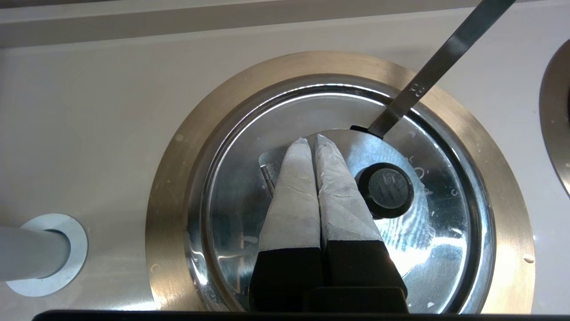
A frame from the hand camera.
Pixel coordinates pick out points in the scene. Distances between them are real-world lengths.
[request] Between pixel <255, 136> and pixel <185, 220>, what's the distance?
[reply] 88 mm
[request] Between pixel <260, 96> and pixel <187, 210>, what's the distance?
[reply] 113 mm
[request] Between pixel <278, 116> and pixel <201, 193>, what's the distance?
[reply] 92 mm
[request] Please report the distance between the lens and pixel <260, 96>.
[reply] 253 mm
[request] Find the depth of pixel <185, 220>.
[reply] 211 mm
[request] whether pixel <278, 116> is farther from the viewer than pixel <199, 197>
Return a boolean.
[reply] true
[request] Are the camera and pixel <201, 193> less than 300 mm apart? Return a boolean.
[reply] true
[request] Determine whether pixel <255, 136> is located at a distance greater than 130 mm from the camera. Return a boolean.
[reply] true
